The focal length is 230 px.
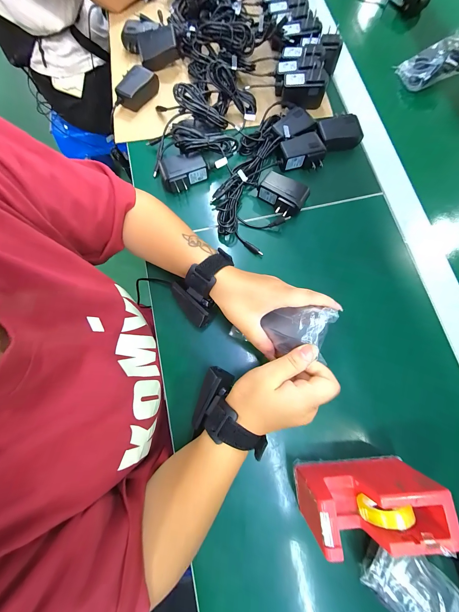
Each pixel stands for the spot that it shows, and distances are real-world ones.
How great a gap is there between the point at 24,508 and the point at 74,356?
105 mm

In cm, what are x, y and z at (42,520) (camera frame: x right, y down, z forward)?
(-12.0, 13.9, 14.7)

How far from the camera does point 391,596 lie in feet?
0.76

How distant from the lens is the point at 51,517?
0.15m

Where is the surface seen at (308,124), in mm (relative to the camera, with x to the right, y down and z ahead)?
(130, -300, 384)

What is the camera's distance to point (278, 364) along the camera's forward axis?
217 mm

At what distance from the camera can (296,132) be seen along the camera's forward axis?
0.38 metres

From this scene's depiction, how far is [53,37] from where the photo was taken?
550mm

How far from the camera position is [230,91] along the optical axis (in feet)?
1.28

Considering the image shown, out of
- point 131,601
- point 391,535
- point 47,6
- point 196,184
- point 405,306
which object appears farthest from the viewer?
point 47,6

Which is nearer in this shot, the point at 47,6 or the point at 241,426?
the point at 241,426

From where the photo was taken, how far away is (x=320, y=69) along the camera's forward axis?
14.70 inches

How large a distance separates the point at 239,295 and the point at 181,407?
0.573 feet

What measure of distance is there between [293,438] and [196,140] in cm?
45.4

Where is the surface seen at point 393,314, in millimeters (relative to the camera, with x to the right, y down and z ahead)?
(249, 13, 355)

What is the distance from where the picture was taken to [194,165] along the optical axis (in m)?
0.36

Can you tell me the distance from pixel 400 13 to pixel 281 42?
332mm

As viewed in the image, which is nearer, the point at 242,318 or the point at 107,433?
the point at 107,433

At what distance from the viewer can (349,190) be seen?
0.38m

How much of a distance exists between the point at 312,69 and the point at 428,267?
0.37 meters

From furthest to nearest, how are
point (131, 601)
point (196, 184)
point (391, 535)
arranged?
point (196, 184) → point (391, 535) → point (131, 601)

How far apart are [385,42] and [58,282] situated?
867 mm

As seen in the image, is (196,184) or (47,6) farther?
(47,6)
